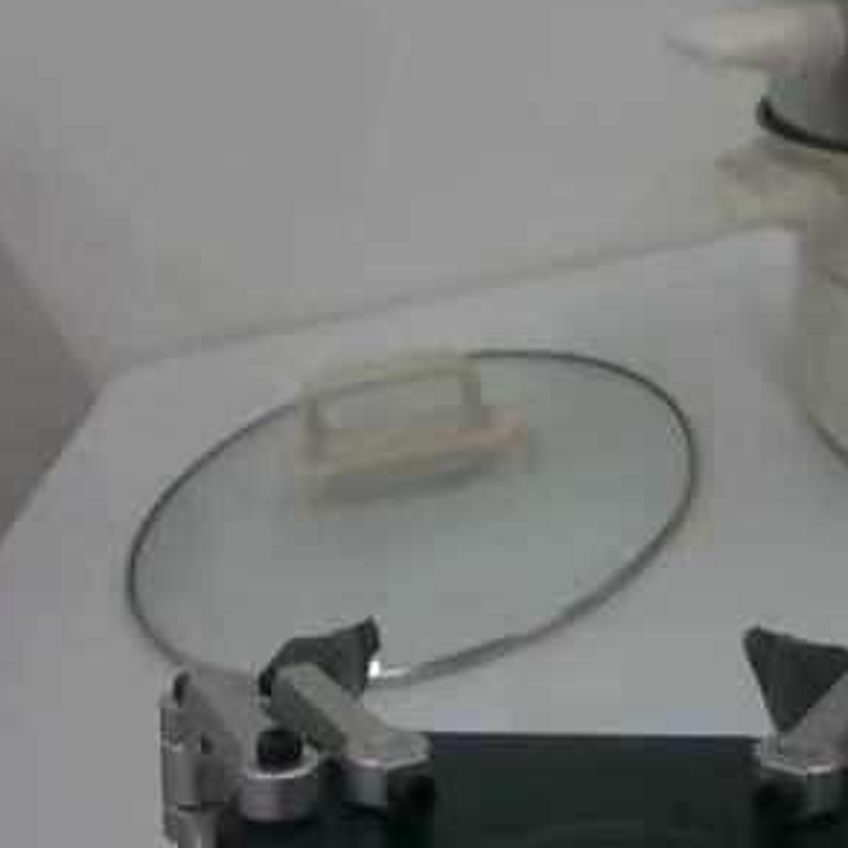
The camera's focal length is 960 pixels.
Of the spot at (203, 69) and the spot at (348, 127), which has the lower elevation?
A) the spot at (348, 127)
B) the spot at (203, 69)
A) the spot at (348, 127)

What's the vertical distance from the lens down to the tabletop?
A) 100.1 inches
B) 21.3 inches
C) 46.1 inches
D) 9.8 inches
D) 9.8 inches

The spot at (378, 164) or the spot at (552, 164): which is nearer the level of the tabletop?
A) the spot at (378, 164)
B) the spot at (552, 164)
B) the spot at (552, 164)

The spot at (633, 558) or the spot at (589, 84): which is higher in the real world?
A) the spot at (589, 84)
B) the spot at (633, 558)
A) the spot at (589, 84)

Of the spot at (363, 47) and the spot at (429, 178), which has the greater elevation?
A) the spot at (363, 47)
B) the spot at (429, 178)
A) the spot at (363, 47)

